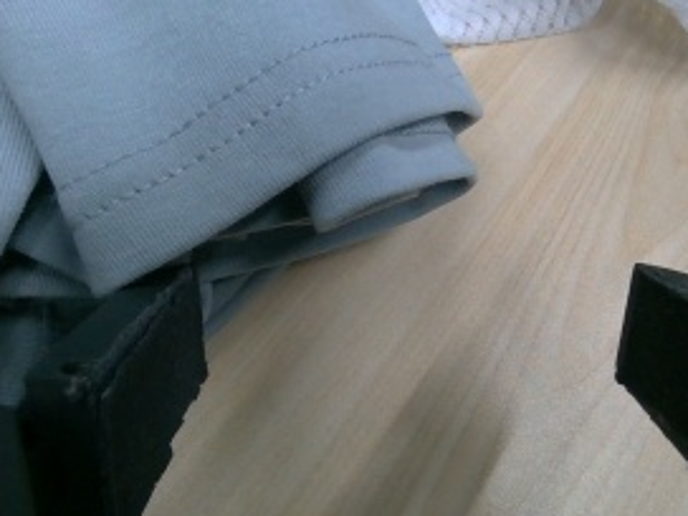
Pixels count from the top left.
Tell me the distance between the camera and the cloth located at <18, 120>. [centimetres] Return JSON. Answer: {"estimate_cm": 9.6}
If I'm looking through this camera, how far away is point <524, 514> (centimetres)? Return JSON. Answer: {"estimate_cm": 11.7}
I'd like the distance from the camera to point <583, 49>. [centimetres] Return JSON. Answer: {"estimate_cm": 17.3}
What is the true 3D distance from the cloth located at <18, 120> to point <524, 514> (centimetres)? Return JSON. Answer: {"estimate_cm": 12.6}
